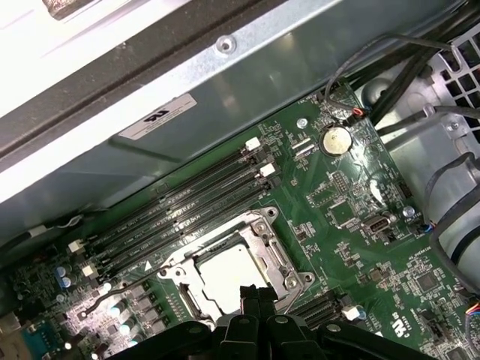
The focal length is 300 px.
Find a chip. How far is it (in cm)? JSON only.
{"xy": [427, 281], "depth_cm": 21.5}
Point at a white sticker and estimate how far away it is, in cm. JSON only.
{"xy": [157, 121], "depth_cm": 11.8}
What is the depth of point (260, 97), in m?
0.166
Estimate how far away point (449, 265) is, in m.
0.207
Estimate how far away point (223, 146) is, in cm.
22.0
